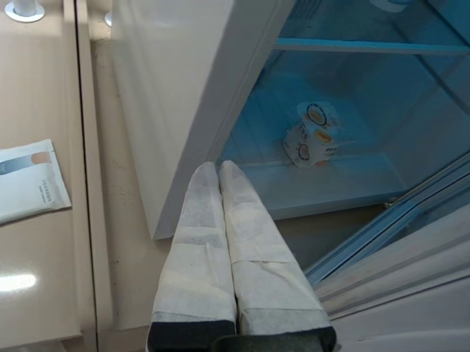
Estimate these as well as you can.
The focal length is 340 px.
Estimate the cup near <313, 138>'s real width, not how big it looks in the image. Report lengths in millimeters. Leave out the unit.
68
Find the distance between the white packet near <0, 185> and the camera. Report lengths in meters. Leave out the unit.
0.387
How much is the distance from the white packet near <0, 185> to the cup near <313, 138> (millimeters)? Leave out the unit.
362
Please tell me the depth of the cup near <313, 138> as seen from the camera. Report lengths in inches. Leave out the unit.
15.2
